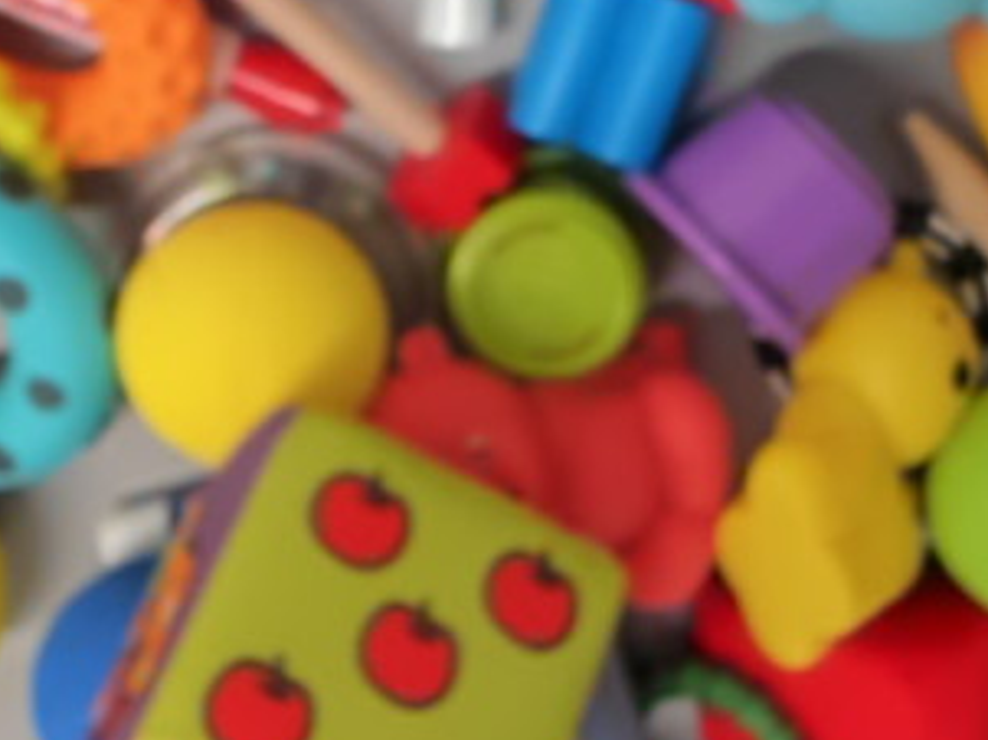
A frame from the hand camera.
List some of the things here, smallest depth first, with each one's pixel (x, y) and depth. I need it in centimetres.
- yellow ball: [247, 312]; 36.1 cm
- purple plastic cup: [763, 194]; 36.2 cm

